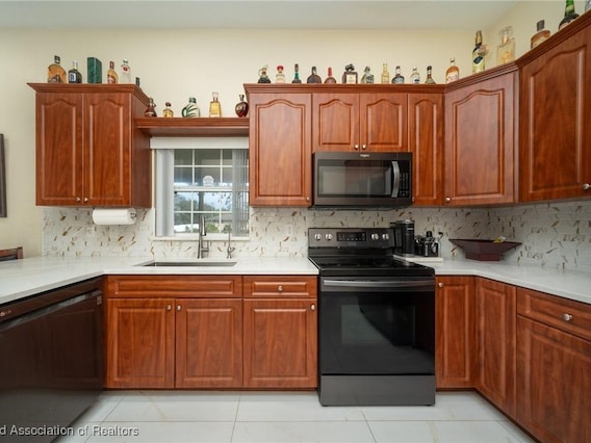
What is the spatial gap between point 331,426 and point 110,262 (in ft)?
6.20

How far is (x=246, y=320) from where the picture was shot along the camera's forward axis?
180 cm

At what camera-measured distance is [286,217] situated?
2.48m

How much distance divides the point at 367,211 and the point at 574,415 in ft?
5.42

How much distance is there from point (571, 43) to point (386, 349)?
2.01m

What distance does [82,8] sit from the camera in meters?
2.20

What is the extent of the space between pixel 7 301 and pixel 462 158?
2815 mm

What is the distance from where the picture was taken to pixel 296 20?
2.41 metres

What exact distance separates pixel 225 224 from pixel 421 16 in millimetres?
2503

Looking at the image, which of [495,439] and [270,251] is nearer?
[495,439]

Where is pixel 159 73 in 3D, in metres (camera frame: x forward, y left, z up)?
(2.45, 1.25, 1.36)

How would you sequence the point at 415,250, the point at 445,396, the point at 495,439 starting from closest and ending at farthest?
1. the point at 495,439
2. the point at 445,396
3. the point at 415,250

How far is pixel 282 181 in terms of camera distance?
2128 mm

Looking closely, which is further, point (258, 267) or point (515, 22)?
point (515, 22)

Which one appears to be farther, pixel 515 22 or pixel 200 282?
pixel 515 22

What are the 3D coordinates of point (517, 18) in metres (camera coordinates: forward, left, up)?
(2.34, -1.80, 1.66)

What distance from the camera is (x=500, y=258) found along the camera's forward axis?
2.32 metres

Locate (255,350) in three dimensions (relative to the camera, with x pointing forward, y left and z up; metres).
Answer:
(1.80, 0.27, -0.86)

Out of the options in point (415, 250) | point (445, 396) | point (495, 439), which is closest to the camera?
point (495, 439)

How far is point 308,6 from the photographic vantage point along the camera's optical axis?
2268mm

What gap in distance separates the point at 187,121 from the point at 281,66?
911 millimetres

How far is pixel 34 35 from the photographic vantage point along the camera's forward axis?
2.36 meters

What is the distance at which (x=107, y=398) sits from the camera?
1764mm
